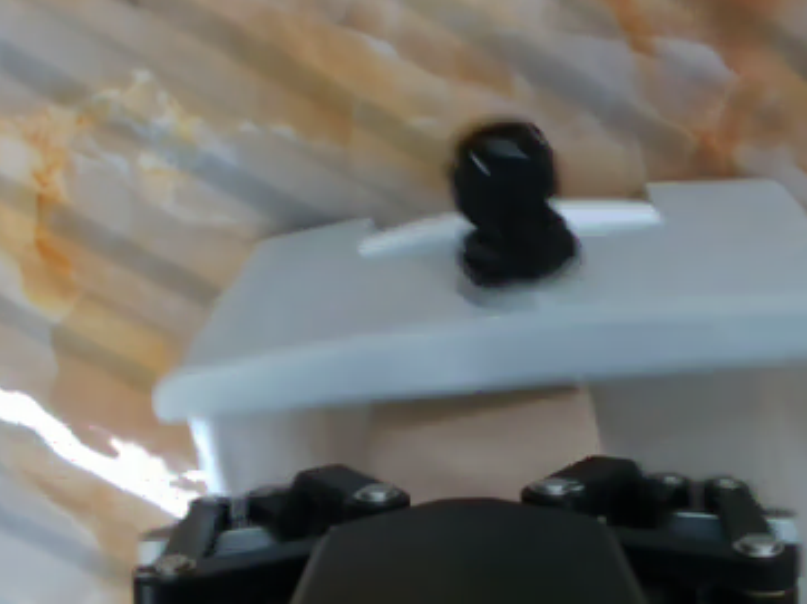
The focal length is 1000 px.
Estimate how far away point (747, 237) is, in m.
0.258
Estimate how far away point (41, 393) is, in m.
0.347
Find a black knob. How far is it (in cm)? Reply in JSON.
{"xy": [520, 246], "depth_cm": 23.4}
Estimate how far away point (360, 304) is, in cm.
24.6
